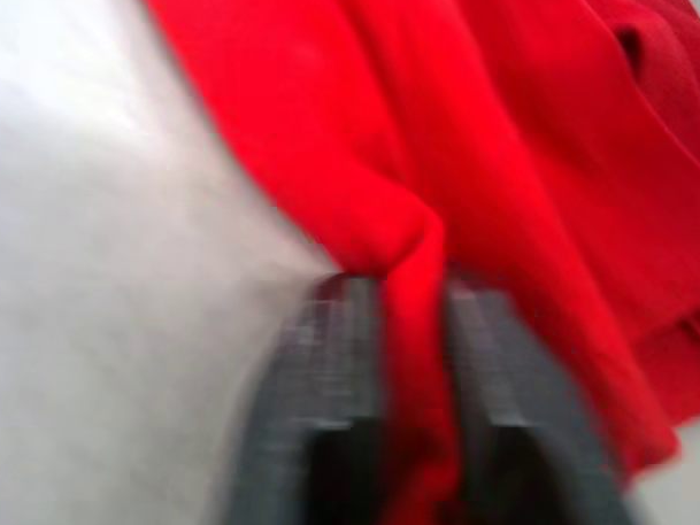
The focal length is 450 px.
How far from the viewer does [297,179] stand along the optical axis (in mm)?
91

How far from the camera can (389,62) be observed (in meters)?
0.100

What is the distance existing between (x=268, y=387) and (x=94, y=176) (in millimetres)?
55

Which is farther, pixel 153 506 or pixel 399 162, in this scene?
pixel 399 162

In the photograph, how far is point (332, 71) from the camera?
98mm

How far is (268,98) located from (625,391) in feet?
0.294

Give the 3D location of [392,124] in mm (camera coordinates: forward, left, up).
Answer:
(100, -9, 30)

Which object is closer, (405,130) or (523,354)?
(523,354)

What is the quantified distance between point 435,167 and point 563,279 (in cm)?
3.4

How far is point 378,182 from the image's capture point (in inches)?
3.61

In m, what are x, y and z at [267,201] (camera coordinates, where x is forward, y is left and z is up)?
(0.093, 0.017, 0.013)

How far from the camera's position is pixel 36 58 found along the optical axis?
87 mm

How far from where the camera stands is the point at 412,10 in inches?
3.93

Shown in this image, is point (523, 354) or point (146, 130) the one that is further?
point (146, 130)

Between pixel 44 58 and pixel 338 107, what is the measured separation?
59 mm

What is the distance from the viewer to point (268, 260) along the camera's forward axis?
0.089 meters

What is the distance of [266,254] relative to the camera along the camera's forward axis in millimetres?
89

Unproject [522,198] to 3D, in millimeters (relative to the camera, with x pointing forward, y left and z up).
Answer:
(91, -34, 13)

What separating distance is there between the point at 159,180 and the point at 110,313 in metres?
0.026

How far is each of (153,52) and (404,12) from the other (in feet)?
0.179

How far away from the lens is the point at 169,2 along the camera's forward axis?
93mm
